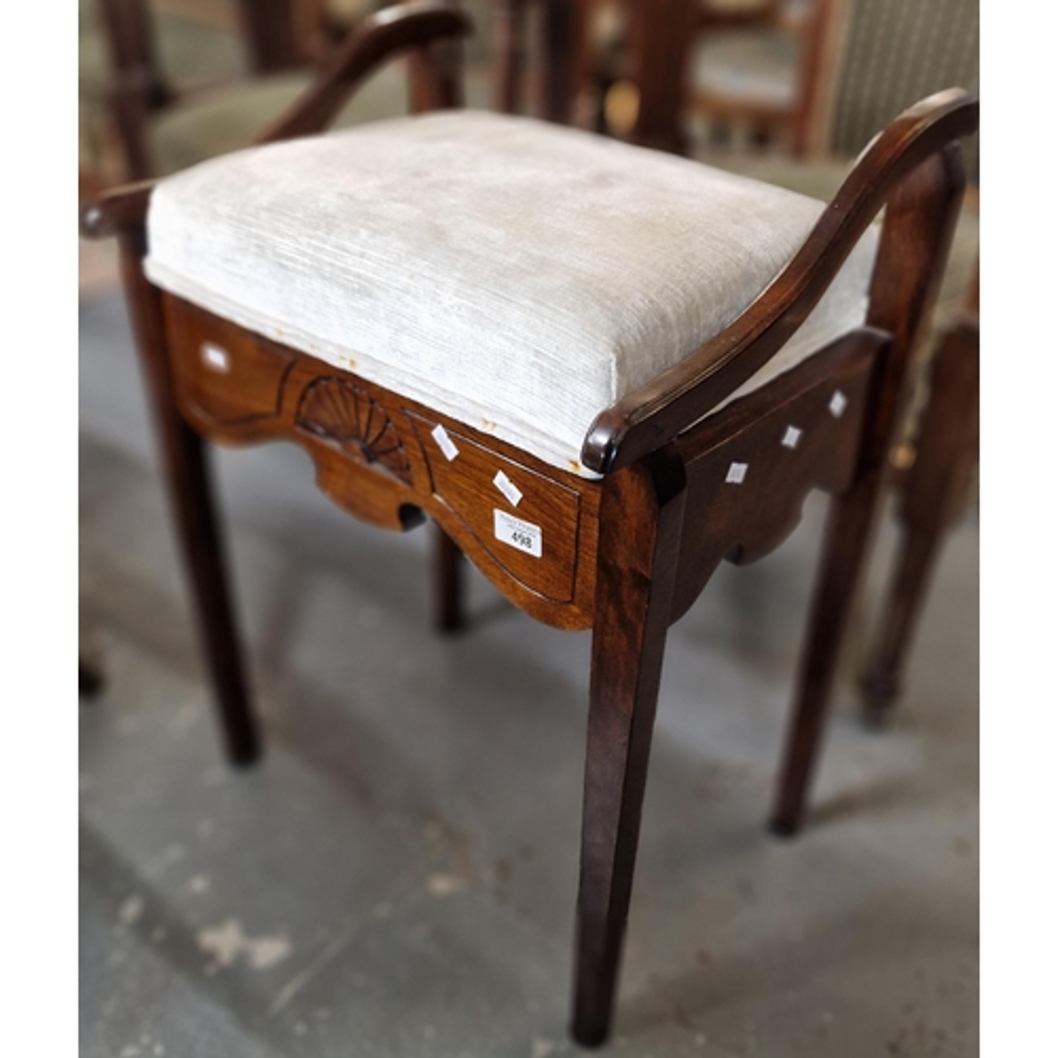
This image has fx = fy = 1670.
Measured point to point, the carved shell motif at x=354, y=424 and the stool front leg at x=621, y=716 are 0.32 m apart.
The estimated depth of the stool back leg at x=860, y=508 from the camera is 1.49 m.
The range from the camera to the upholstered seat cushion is 1.19 m.
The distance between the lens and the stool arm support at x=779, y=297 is 1.18 m.
